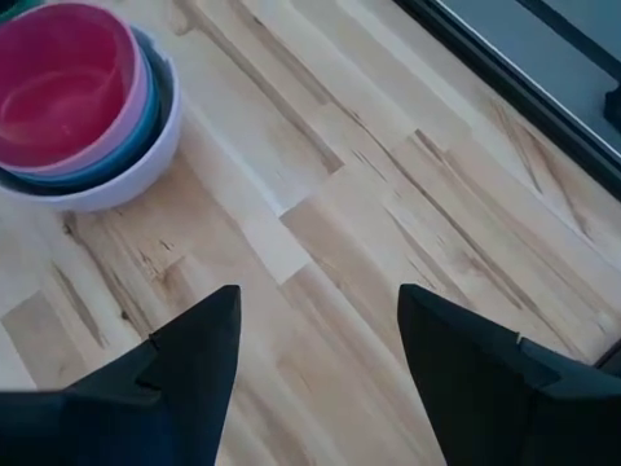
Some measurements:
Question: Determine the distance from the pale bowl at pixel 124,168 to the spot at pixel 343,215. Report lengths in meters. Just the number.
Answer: 0.203

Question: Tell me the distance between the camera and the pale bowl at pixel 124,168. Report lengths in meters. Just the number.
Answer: 0.332

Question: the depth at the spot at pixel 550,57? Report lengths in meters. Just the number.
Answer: 1.510

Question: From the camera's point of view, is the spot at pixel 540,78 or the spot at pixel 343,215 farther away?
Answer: spot at pixel 540,78

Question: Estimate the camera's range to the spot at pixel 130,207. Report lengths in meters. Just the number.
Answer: 0.406

